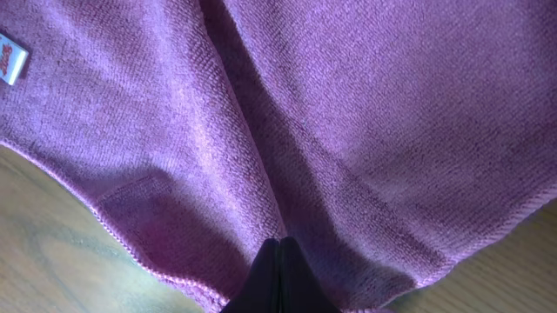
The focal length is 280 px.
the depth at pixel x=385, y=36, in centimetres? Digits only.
11.3

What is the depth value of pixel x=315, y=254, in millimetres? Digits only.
139

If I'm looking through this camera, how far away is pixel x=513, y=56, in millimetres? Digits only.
105

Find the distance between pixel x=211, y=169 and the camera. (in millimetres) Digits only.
136

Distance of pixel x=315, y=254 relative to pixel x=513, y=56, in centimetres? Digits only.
11.6

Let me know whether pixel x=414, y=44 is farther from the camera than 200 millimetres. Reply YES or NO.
NO.

